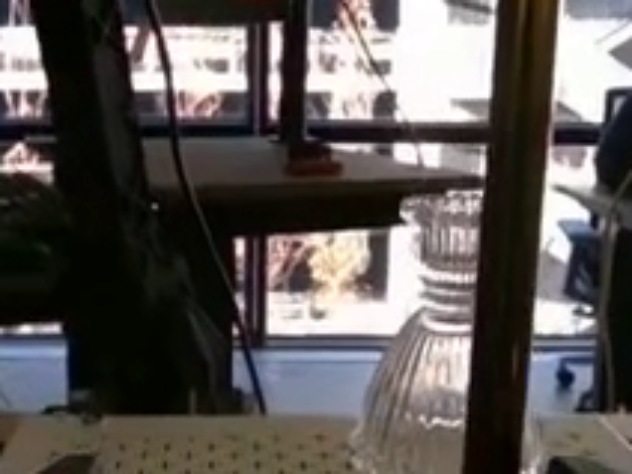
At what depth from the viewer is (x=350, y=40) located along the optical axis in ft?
10.932

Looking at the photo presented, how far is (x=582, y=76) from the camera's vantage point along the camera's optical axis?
3410 mm

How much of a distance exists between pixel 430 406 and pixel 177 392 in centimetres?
29.9

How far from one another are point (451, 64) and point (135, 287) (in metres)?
2.892

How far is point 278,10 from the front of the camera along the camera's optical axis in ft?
3.589

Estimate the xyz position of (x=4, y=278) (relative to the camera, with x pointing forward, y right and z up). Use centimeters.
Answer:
(99.7, -32.9, -4.4)

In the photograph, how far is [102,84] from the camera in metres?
0.545

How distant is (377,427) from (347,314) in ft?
9.716

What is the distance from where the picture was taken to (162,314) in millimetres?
589

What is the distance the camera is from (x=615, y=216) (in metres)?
2.446

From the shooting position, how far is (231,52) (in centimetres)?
310.2

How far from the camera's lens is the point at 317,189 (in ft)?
3.881

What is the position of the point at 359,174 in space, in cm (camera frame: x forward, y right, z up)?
(124.5, 5.3, 7.7)

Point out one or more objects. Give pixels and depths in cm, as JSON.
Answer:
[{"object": "tall brass holder", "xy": [502, 326], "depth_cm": 9.4}]

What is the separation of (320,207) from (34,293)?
368 mm
